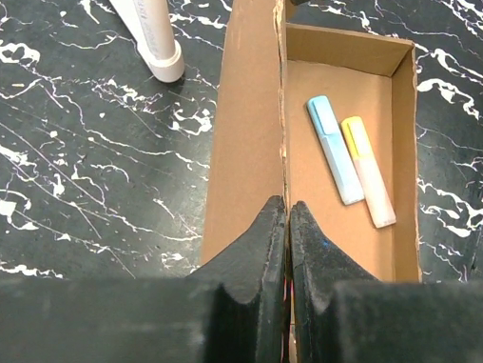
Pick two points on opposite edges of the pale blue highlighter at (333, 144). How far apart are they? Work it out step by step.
True span ≈ 11.4 cm
Endpoints: (315, 97), (355, 202)
Span in pixels = √((355 - 315)² + (202 - 97)²) = 112 px
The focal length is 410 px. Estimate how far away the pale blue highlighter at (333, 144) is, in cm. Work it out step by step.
Depth = focal length · true span / span in pixels = 410 · 11.4 / 112 = 41.7 cm
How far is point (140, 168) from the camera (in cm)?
40.7
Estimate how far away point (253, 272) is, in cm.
8.0
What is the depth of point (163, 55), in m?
0.38
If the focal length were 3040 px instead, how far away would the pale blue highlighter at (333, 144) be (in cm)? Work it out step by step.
Depth = focal length · true span / span in pixels = 3040 · 11.4 / 112 = 309.4 cm
